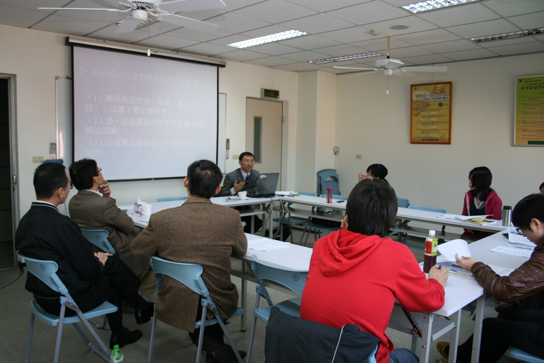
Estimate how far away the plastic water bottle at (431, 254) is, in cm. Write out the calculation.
Opposite edges: (431, 229), (428, 273)
Physical size ≈ 22.7 cm
Size in the image = sqrt((431 - 428)^2 + (273 - 229)^2) = 44 px
Focal length ≈ 390 px
Depth = focal length * physical size / size in the image = 390 * 22.7 / 44 = 201.2 cm
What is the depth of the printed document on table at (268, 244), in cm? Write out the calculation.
Opposite edges: (247, 244), (289, 244)
Physical size ≈ 29.1 cm
Size in the image = 289 - 247 = 42 px
Depth = focal length * physical size / size in the image = 390 * 29.1 / 42 = 270.2 cm
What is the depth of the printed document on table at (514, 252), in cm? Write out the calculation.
Opposite edges: (491, 249), (531, 253)
Physical size ≈ 27.4 cm
Size in the image = sqrt((531 - 491)^2 + (253 - 249)^2) = 40 px
Depth = focal length * physical size / size in the image = 390 * 27.4 / 40 = 267.1 cm
